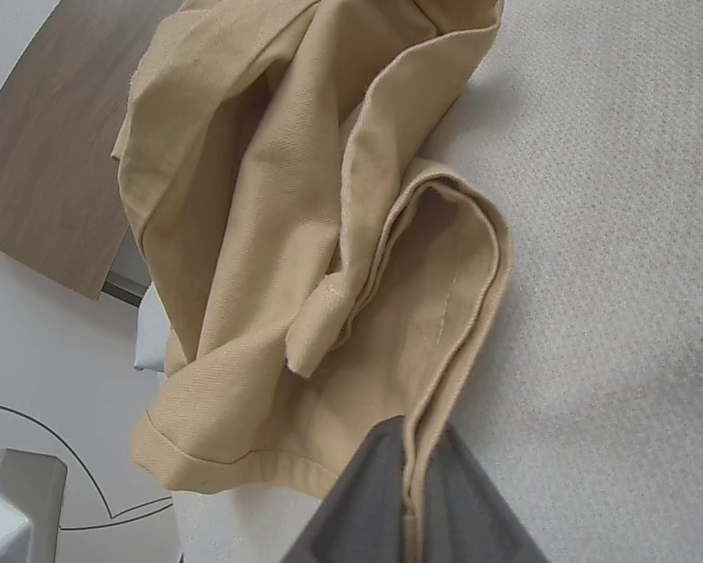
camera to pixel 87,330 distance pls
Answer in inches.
31in
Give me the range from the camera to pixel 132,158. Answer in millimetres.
101mm
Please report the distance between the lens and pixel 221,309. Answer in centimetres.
11cm
